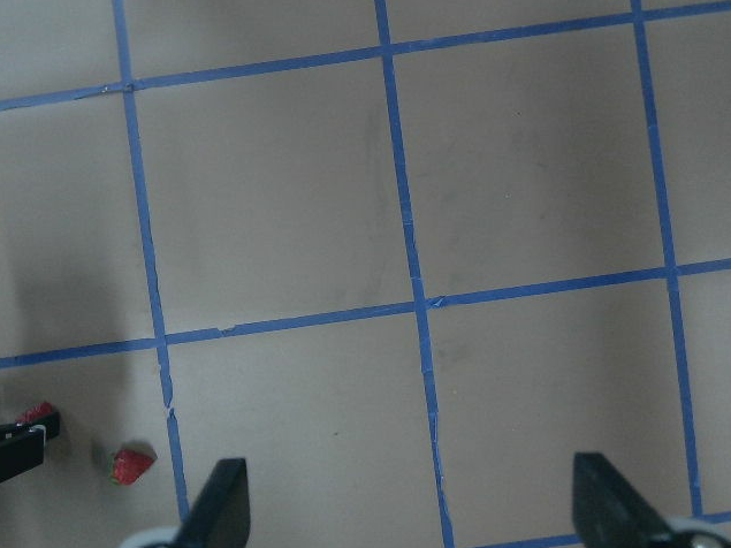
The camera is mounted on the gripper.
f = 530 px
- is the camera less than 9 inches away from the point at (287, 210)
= Nope
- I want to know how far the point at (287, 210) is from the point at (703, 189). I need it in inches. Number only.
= 15.2
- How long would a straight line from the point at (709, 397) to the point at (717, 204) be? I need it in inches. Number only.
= 7.1
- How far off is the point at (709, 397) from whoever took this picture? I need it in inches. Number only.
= 19.6
